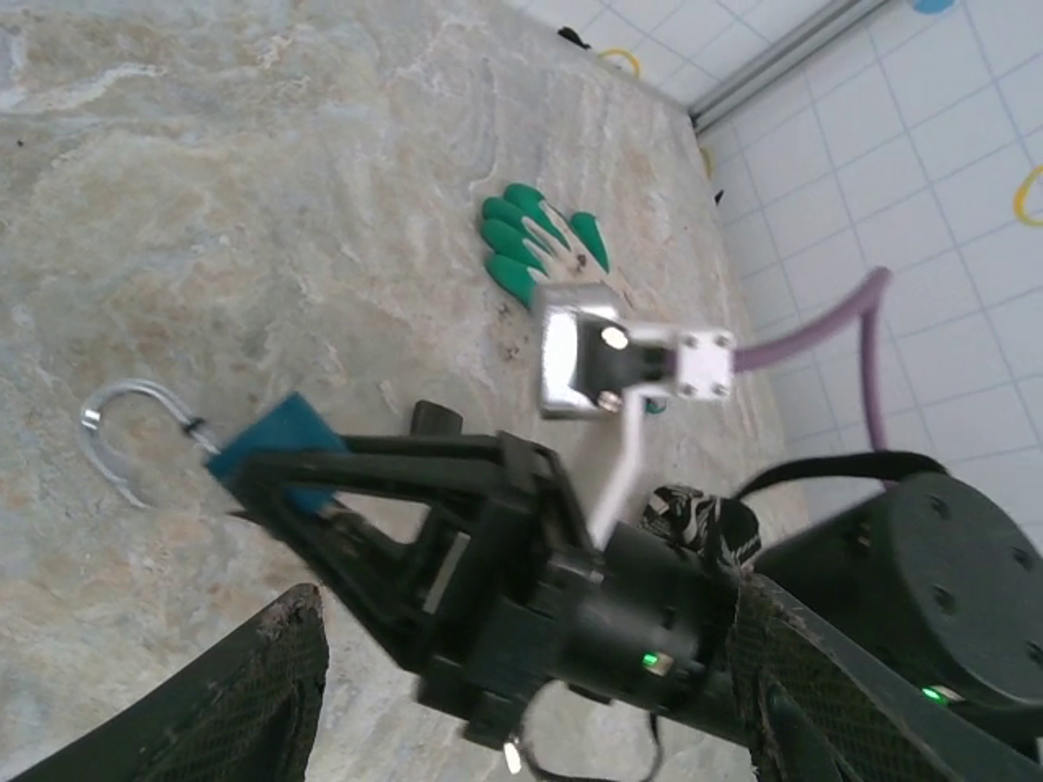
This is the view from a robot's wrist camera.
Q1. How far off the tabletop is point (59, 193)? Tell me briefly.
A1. It's 0.0cm up.

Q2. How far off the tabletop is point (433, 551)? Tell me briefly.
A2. It's 14.9cm up.

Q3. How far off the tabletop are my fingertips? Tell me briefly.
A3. I'd estimate 23.9cm.

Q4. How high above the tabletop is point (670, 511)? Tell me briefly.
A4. Its height is 1.9cm.

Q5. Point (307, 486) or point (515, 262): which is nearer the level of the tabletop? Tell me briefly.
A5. Point (515, 262) is lower.

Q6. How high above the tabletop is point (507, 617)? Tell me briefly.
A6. Its height is 17.6cm.

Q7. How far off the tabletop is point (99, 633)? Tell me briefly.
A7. It's 0.0cm up.

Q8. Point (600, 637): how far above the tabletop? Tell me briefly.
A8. It's 17.2cm up.

